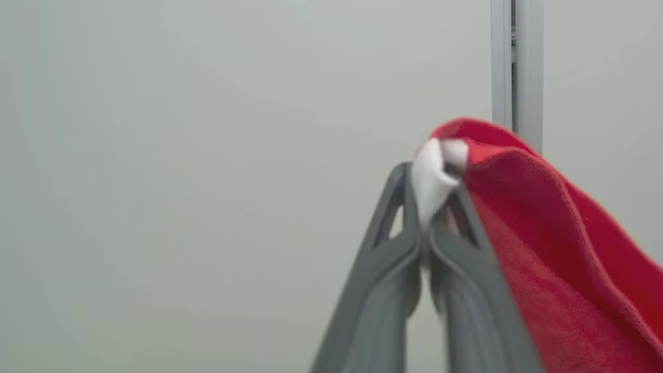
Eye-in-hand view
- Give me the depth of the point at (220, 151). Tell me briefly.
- Roughly 0.65 m from the viewpoint.
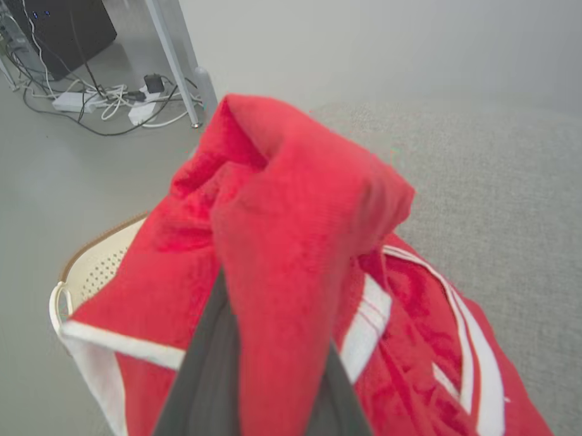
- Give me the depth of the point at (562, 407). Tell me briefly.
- Roughly 0.16 m from the viewpoint.
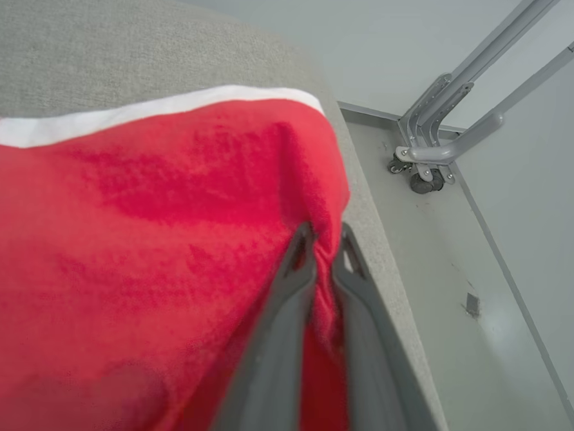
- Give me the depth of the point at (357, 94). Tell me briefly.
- Roughly 0.76 m from the viewpoint.
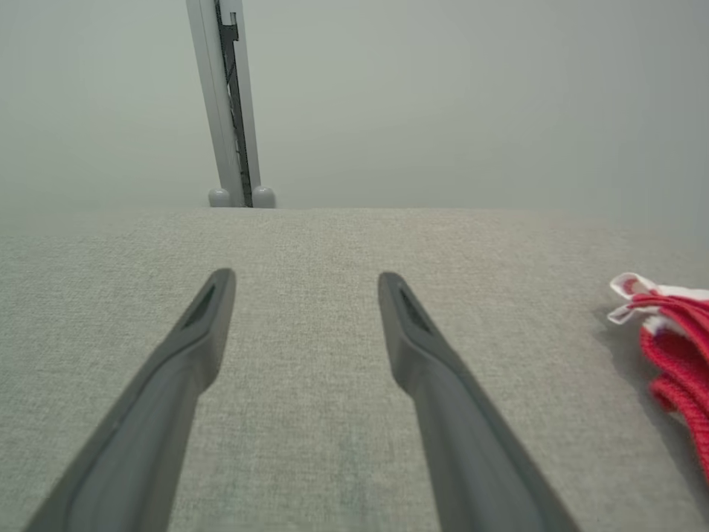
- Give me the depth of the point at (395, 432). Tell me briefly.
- Roughly 0.16 m from the viewpoint.
